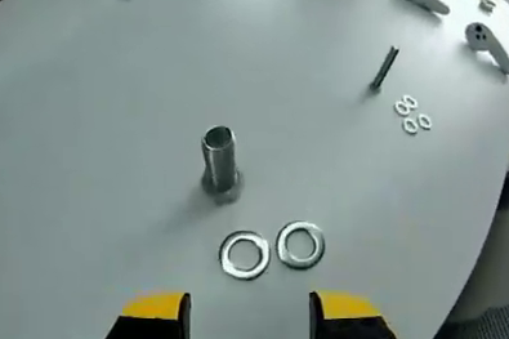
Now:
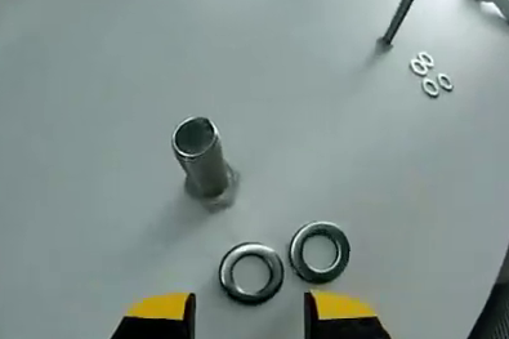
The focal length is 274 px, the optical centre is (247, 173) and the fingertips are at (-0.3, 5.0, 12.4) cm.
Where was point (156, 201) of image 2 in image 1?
[171, 192]
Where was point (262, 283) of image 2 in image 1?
[252, 264]
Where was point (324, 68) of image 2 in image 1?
[322, 102]
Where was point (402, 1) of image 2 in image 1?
[390, 52]
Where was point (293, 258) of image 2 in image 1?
[279, 247]
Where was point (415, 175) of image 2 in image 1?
[388, 196]
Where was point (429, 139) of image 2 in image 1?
[404, 168]
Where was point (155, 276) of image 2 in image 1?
[162, 258]
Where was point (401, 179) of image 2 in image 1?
[375, 198]
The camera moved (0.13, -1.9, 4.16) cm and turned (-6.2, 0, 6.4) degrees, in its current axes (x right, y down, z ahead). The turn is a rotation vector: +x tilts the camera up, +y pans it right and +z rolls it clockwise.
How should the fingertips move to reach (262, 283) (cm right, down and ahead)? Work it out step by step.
Same point in image 1: (252, 264)
Lens distortion: small
With the camera's turn undone = (252, 264) rotated by (6.2, 0, -6.4) degrees = (260, 231)
Disparity in y = 231 - 283 = -52 px
Pixels from centre = 231 - 173 = 58 px
Depth = (focal length * move down - pixels from centre * move ahead) / disparity = (274 * (-1.9) - 58 * 4.16) / (-52) = (-520.6 - 241.28) / (-52) = -761.88 / (-52) = 14.7 cm
Right of the camera ≈ 0.8 cm
Down from the camera ≈ 6.3 cm
Offset = (right, down, depth) - fingertips = (0.8, 6.3, 14.7) - (-0.3, 5.0, 12.4) = (1.1, 1.3, 2.3) cm
Is that point where the fingertips would close? no
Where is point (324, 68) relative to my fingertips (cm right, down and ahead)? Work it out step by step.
Same point in image 1: (322, 102)
Lens distortion: too large to triangulate
Depth ≈ 19.4 cm
Right of the camera ≈ 5.9 cm
Down from the camera ≈ -8.0 cm
Offset = (right, down, depth) - fingertips = (5.9, -8.0, 19.4) - (-0.3, 5.0, 12.4) = (6.2, -13.0, 7.0) cm
Is that point where the fingertips would close? no
